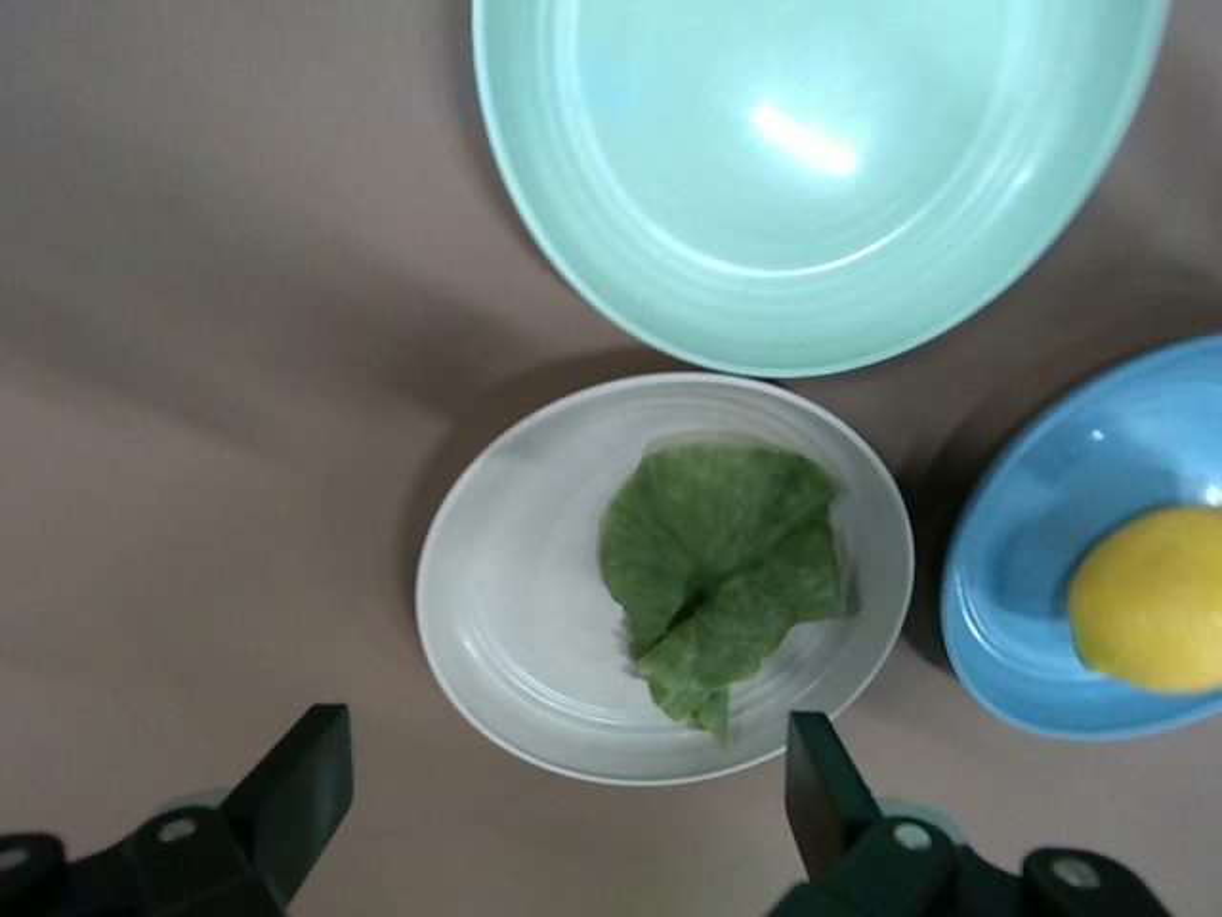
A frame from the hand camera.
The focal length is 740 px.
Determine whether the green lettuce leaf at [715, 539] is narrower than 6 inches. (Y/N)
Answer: Y
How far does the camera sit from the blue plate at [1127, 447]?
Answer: ~30.1 centimetres
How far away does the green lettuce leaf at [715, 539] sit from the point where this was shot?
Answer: ~29.0 centimetres
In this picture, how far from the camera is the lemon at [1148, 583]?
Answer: ~29.1 centimetres
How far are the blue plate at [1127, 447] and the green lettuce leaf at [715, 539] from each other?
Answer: ~17.5 centimetres
